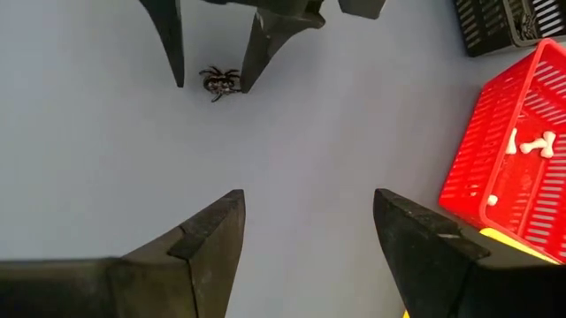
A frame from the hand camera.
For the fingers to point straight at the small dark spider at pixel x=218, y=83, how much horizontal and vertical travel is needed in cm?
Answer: 5.9 cm left and 3.2 cm up
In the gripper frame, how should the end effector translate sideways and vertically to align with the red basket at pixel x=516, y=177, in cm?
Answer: 20.3 cm right and 5.2 cm down
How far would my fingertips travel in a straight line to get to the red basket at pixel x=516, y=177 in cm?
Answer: 25.3 cm
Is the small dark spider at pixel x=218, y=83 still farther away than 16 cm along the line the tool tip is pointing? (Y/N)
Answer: N
